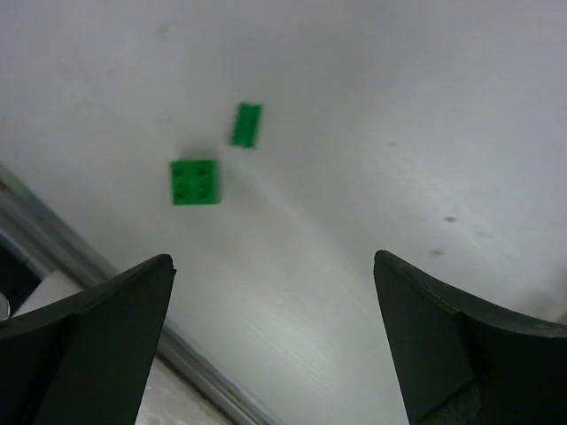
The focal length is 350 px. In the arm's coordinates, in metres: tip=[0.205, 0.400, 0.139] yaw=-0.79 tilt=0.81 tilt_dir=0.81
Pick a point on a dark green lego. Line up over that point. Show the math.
Dark green lego: pixel (196, 185)
Spot straight below the gripper: (284, 230)
Offset right in the picture ≈ -0.060 m
Offset up in the picture ≈ 0.034 m
Picture right, in the arm's axes = (cos(yaw), sin(yaw)) = (cos(-0.79), sin(-0.79)) = (0.704, -0.710)
Picture up, in the arm's axes = (-sin(yaw), cos(yaw)) = (0.710, 0.704)
Move = offset right * picture right + offset up * picture up = -0.060 * (0.704, -0.710) + 0.034 * (0.710, 0.704) = (-0.018, 0.067) m
Goal = tip + move = (0.205, 0.400) + (-0.018, 0.067) = (0.187, 0.467) m
Length of the move = sqrt((-0.018)^2 + 0.067^2) = 0.069 m
Lined up before the move (within 0.02 m)? 0.069 >= 0.02, so no
